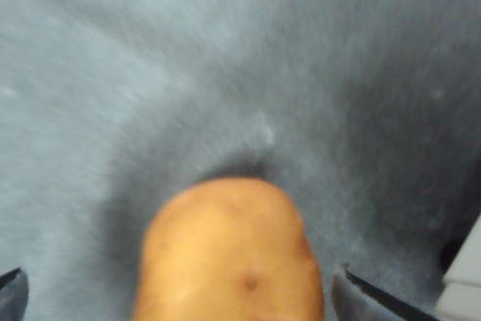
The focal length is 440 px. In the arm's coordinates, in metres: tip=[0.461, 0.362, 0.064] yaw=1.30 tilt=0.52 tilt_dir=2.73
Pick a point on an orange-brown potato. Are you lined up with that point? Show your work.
Orange-brown potato: pixel (229, 318)
Spot straight below the gripper: (187, 279)
Gap right in the picture ≈ 0.010 m
Gap up in the picture ≈ -0.009 m
Picture right, in the arm's axes = (cos(yaw), sin(yaw)) = (cos(1.30), sin(1.30)) = (0.267, 0.964)
Picture up, in the arm's axes = (-sin(yaw), cos(yaw)) = (-0.964, 0.267)
Move = gap right * picture right + gap up * picture up = 0.010 * (0.267, 0.964) + (-0.009) * (-0.964, 0.267) = (0.011, 0.007) m
New position = tip + move = (0.461, 0.362) + (0.011, 0.007) = (0.472, 0.369) m
Length of the move = sqrt(0.011^2 + 0.007^2) = 0.013 m
Lined up (within 0.02 m)? 0.013 < 0.02, so yes
